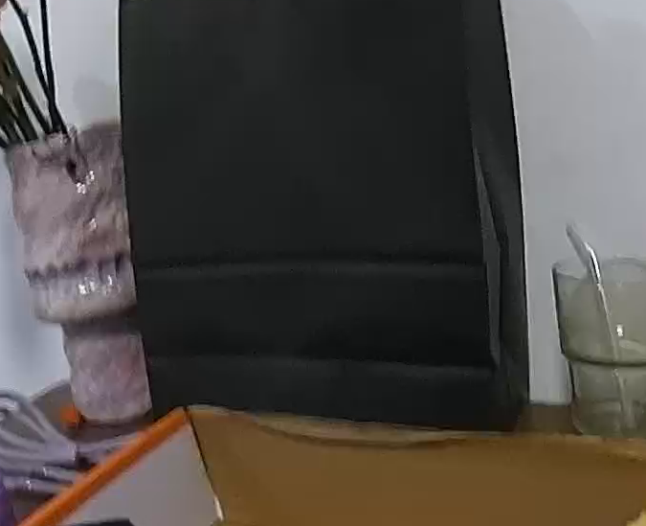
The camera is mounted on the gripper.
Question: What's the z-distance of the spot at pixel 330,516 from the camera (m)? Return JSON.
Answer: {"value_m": 0.347}

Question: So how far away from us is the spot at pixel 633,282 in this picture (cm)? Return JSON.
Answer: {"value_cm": 40.7}

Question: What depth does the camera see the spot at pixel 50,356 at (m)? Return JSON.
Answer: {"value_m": 0.761}

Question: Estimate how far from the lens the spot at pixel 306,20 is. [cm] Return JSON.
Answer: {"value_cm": 41.9}

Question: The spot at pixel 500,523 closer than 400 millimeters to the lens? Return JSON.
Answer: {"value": true}

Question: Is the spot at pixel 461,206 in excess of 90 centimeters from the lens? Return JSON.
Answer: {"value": false}

